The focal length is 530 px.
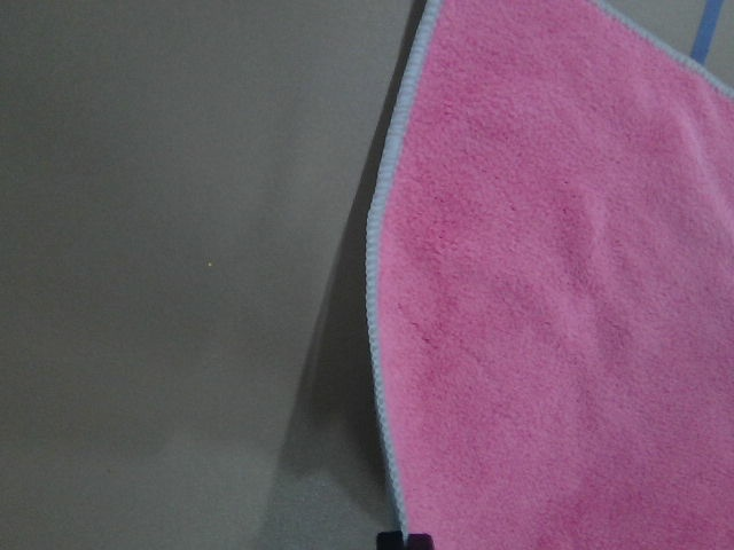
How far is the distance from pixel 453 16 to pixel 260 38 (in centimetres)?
7.5

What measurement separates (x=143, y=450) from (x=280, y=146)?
111 millimetres

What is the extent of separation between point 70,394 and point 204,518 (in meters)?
0.061

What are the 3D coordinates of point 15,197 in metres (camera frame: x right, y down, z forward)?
(-0.103, -0.023, 0.156)

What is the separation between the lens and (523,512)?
0.706ft

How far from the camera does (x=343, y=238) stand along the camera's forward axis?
0.194 metres

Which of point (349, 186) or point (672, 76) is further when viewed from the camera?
point (672, 76)

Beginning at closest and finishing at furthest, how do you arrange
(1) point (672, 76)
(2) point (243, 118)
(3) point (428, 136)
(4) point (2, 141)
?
1. (4) point (2, 141)
2. (2) point (243, 118)
3. (3) point (428, 136)
4. (1) point (672, 76)

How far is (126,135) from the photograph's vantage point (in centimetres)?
16.6

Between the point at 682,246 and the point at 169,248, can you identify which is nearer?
the point at 169,248

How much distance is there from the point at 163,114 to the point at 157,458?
11.2 cm

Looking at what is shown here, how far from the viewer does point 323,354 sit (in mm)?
194

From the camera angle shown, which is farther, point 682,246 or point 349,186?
point 682,246

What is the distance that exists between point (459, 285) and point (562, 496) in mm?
103

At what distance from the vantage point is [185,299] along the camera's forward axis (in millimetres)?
175

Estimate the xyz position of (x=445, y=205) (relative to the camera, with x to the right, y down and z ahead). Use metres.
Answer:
(0.030, -0.027, 0.204)

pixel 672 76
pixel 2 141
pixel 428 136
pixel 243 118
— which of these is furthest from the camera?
pixel 672 76

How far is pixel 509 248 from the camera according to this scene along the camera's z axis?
214 mm

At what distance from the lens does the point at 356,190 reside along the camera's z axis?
195mm

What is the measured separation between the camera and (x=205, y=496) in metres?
0.181

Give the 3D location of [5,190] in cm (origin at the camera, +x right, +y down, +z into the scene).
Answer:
(-10.6, -2.5, 15.5)

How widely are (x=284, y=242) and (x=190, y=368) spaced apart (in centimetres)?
5.3

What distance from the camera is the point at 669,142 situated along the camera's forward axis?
9.72 inches
